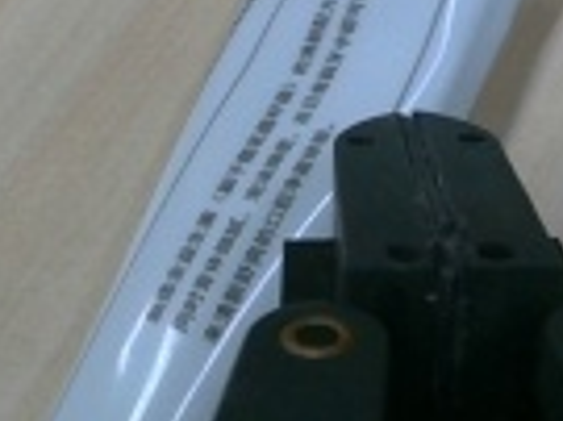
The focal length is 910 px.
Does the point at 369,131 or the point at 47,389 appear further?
the point at 47,389

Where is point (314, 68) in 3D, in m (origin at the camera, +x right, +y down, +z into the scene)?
(0.005, -0.020, 0.127)

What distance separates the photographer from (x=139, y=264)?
0.138 metres

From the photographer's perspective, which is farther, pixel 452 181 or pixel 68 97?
pixel 68 97

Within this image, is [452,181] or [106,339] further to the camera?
[106,339]

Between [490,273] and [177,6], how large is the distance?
0.305ft

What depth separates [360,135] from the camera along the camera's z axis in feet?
0.350

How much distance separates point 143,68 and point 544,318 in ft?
0.304

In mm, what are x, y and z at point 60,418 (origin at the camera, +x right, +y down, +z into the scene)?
(-31, 29, 134)

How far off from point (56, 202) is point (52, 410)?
32 mm

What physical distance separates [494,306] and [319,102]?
53 mm

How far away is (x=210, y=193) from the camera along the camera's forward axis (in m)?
0.130

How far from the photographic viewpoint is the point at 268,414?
0.064 m

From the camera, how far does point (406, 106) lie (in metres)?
0.117

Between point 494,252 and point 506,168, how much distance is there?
0.016 m

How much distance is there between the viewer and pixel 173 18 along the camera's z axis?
6.00 inches

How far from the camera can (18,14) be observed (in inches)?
6.25

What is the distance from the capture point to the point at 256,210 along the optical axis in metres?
0.118

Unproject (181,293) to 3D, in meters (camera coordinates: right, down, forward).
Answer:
(-0.013, 0.011, 0.119)

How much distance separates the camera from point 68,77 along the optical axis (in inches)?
6.02
